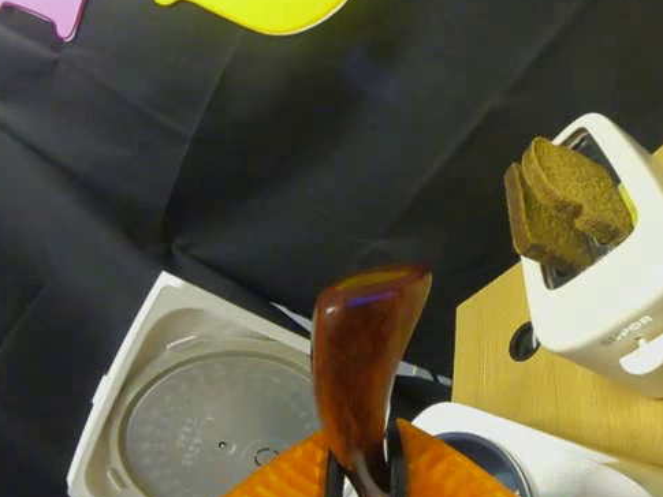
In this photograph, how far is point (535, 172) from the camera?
293 mm

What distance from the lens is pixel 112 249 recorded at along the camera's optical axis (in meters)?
0.831

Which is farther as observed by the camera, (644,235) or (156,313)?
(156,313)

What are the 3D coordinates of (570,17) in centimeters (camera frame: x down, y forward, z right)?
(-33.5, 42.4, 29.9)

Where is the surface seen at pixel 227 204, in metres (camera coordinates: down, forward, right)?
(-0.090, 0.772, -0.187)

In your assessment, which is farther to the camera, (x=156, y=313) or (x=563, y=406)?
(x=563, y=406)

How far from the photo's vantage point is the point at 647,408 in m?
0.295

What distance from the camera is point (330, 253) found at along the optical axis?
795 mm

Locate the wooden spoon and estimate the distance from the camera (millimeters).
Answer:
[365, 354], 94 millimeters

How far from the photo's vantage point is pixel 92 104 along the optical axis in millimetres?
680

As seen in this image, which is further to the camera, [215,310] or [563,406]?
[563,406]

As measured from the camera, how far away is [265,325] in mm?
316

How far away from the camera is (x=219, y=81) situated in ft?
2.029

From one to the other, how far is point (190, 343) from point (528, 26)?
0.556 meters

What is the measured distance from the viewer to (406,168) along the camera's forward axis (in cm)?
66.1

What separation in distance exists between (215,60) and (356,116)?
0.241 m

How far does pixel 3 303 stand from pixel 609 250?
98.3cm

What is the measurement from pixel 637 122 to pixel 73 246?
1040mm
